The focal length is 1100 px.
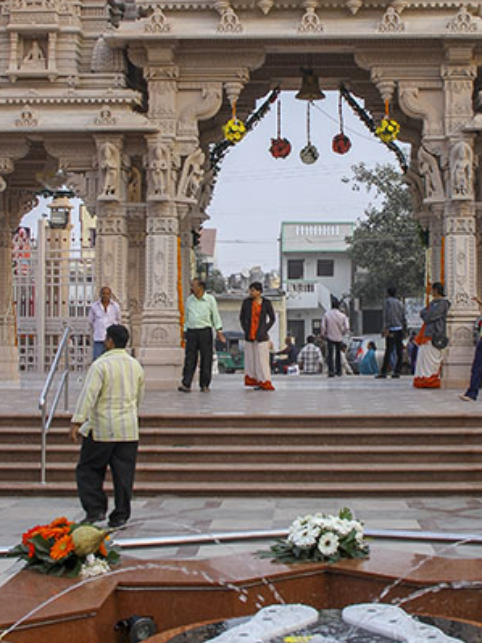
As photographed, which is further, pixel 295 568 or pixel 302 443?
pixel 302 443

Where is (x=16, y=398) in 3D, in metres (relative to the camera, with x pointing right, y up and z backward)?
(-2.83, -0.96, -14.47)

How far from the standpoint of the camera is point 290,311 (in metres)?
48.8

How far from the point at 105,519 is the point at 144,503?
1.40 m

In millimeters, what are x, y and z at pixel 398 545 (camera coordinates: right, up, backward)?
(1030, -1451, -7259)

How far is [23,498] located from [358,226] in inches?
1339

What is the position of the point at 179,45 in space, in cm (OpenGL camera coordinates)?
(-88, 394, -1561)

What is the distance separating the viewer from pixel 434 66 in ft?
51.1

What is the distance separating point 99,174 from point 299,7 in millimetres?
3727

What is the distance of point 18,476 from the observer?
10736 millimetres

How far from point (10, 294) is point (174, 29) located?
531cm

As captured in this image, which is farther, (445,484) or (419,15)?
(419,15)

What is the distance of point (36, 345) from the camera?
19561 millimetres

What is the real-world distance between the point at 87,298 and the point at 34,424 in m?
8.17

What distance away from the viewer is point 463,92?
50.7 ft

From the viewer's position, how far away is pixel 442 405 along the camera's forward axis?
12.5m

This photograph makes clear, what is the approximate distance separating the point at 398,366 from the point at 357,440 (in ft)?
25.4

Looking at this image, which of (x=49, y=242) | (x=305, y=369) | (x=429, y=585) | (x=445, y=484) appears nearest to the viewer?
(x=429, y=585)

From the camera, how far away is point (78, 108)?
15673 millimetres

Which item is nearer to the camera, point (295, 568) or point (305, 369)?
point (295, 568)

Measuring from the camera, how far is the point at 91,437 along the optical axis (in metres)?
7.93

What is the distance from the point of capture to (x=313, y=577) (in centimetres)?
483

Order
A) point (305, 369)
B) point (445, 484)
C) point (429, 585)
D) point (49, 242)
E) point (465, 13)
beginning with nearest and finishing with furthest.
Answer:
1. point (429, 585)
2. point (445, 484)
3. point (465, 13)
4. point (49, 242)
5. point (305, 369)
